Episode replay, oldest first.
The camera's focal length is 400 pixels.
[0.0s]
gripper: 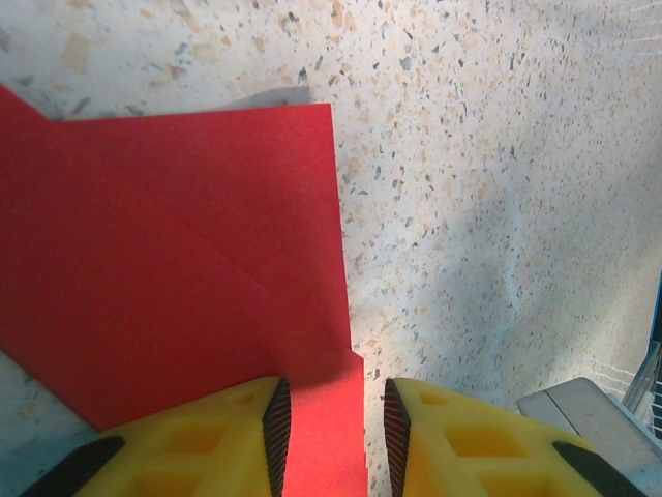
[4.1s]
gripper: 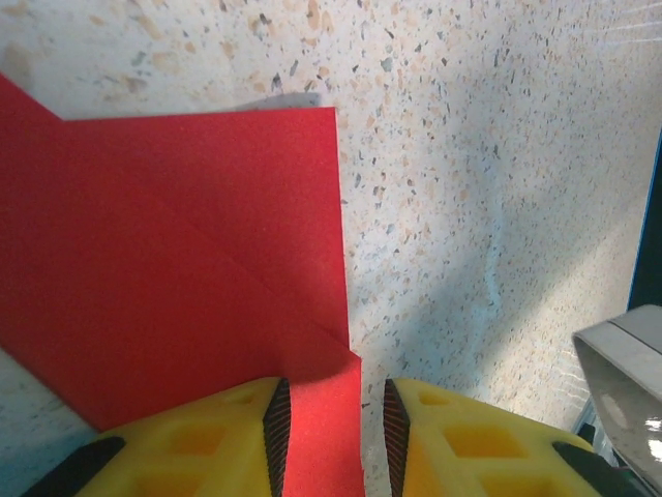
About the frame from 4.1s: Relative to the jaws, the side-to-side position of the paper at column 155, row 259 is 3.1 centimeters left.
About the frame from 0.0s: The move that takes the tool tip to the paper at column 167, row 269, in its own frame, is 3.0 centimeters left, 3.7 centimeters up and 0.7 centimeters back.
